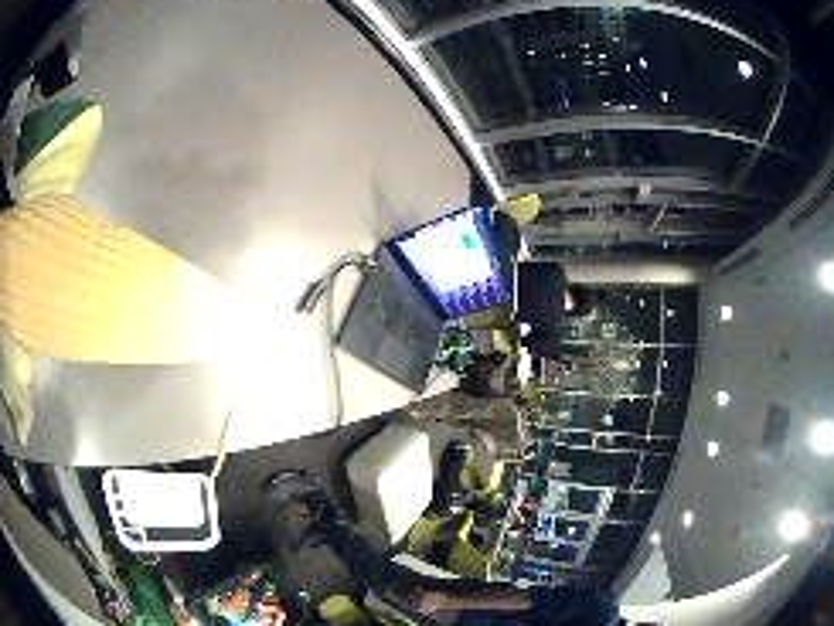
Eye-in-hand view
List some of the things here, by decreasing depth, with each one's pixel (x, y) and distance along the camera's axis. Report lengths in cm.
- green chair: [427, 532], 194.4 cm
- white chair: [389, 478], 116.6 cm
- open laptop: [427, 277], 64.7 cm

